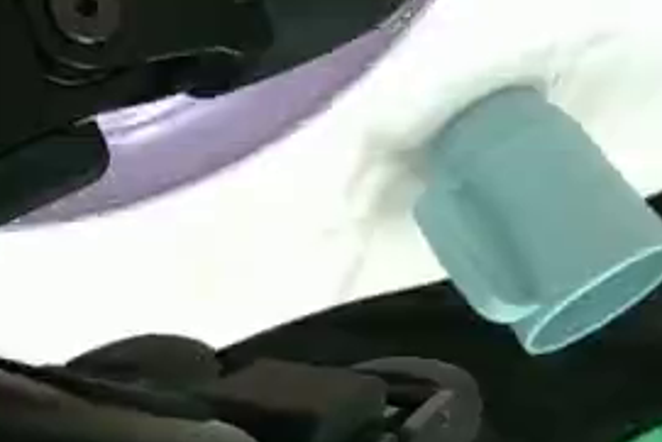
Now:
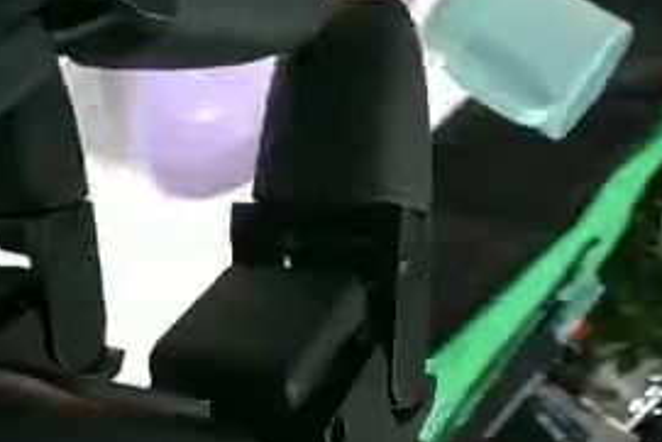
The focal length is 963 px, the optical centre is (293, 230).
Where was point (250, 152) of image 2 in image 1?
hidden
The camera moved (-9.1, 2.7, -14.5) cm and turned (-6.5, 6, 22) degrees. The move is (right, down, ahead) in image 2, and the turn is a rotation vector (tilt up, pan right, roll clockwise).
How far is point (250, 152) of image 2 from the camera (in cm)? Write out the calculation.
Match in image 1: hidden, so can't triangulate
Depth ≈ 41.5 cm
